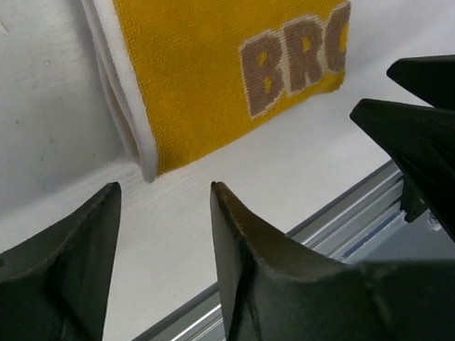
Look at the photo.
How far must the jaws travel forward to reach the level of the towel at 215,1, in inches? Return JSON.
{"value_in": 2.1}

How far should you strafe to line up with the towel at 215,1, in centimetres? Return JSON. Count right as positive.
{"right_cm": 2.0}

